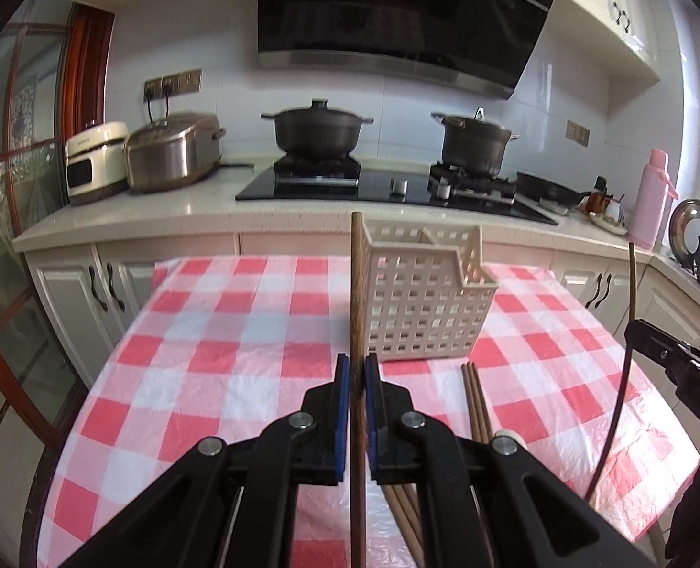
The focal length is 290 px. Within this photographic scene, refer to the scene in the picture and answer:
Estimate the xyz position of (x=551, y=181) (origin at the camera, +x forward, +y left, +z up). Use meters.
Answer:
(0.991, -0.852, 0.444)

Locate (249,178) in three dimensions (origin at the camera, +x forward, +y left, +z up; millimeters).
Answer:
(760, 283, 297)

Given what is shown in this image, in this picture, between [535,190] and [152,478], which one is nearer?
[152,478]

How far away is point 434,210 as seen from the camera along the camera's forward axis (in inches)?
22.73

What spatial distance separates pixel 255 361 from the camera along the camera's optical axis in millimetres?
319

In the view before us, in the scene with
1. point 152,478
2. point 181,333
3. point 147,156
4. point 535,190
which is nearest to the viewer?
point 152,478

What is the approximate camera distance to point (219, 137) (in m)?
0.777

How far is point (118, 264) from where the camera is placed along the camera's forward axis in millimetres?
527

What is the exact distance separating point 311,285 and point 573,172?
1420mm

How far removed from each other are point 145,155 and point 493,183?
949 mm

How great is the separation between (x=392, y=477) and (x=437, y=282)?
0.775 ft

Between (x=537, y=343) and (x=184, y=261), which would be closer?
(x=537, y=343)

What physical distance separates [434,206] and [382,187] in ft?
0.515

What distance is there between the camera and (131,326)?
1.122ft

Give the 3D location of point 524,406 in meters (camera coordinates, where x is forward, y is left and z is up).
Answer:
(0.271, -0.197, -0.138)

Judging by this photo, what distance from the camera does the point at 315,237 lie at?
0.540 metres

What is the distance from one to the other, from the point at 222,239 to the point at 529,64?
1.347m

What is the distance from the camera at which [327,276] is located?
0.500m

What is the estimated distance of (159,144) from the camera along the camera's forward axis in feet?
1.872

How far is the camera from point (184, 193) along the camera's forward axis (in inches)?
25.02

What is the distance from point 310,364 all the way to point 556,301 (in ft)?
1.570

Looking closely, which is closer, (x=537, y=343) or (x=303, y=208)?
(x=537, y=343)

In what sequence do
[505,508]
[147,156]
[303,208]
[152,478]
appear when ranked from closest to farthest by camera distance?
[505,508], [152,478], [303,208], [147,156]
